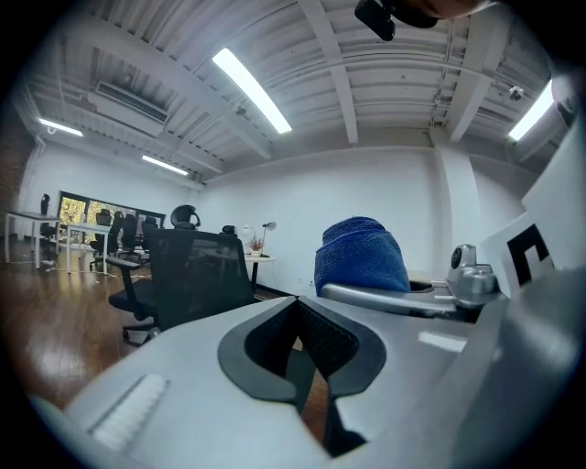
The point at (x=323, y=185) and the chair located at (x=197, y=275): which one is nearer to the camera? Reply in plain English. It's the chair located at (x=197, y=275).
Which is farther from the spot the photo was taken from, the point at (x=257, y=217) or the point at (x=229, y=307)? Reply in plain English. The point at (x=257, y=217) sits farther back.
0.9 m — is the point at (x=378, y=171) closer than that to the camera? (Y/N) N
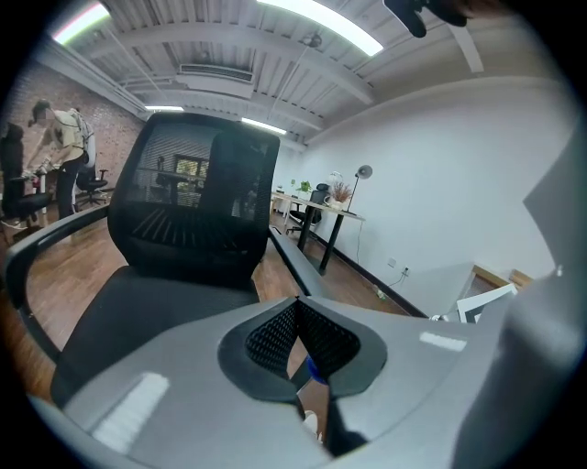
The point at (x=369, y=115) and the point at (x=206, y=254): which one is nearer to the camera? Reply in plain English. It's the point at (x=206, y=254).
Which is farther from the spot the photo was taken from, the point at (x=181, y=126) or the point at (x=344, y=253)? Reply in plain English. The point at (x=344, y=253) sits farther back.
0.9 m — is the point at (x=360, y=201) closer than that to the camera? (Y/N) N
